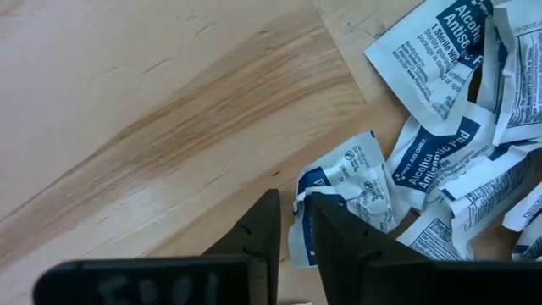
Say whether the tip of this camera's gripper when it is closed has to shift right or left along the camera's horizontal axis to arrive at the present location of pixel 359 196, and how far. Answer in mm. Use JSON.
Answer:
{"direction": "right", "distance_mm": 24}

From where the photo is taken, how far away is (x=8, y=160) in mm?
102

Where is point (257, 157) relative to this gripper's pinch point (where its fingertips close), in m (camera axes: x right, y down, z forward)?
(-0.016, -0.018, -0.001)

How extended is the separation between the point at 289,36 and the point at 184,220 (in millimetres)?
84

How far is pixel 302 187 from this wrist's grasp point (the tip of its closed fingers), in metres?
0.006

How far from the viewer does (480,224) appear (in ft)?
0.370

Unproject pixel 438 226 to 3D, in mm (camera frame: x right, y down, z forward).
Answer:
(69, 30, 114)

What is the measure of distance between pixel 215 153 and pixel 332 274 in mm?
60

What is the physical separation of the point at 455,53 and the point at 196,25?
0.091 meters

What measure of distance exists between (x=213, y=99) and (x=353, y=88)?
0.172ft

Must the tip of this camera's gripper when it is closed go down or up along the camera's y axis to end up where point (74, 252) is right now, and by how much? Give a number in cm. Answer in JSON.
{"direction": "down", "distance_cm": 2.3}

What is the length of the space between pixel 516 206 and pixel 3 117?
0.646 ft

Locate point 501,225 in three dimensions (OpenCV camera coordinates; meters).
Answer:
(0.101, 0.031, 0.120)

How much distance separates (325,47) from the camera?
98mm

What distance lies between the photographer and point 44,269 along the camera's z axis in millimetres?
118

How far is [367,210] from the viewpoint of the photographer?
0.357 feet

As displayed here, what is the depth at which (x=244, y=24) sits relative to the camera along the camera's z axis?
0.305ft

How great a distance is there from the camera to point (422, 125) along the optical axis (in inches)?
4.07

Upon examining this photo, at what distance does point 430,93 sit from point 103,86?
118 mm

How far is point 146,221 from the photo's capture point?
0.114m

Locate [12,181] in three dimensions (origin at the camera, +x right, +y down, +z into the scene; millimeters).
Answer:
(-100, 10, 104)

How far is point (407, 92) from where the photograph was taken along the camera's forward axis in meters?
0.100
